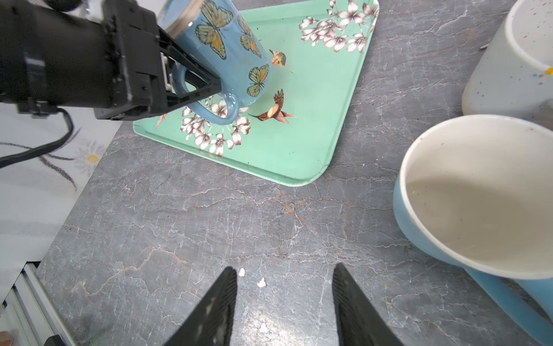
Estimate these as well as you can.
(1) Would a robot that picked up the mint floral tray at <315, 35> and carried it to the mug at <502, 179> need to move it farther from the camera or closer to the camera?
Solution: Closer
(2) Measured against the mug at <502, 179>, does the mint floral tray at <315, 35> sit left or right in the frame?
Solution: Left
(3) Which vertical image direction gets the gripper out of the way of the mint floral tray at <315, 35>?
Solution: Down
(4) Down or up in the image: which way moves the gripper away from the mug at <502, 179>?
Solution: Down
